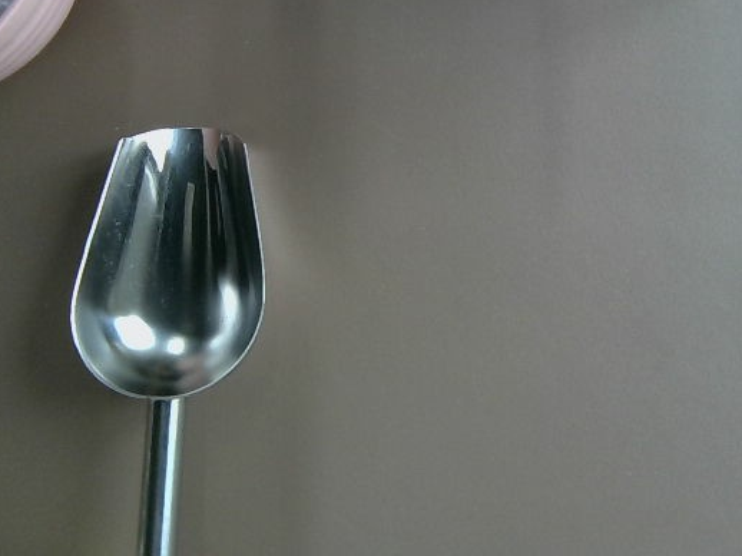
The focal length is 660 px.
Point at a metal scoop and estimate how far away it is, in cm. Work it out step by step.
Position in the image: (168, 297)
Edge pixels: (72, 316), (242, 358)
Apparent size = √((242 - 72)² + (358 - 316)²) = 175 px
True size ≈ 9.0 cm
Distance = focal length · true size / apparent size = 660 · 9.0 / 175 = 33.9 cm
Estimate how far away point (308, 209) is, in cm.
38.2
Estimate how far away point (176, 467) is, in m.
0.330
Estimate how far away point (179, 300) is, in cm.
35.6
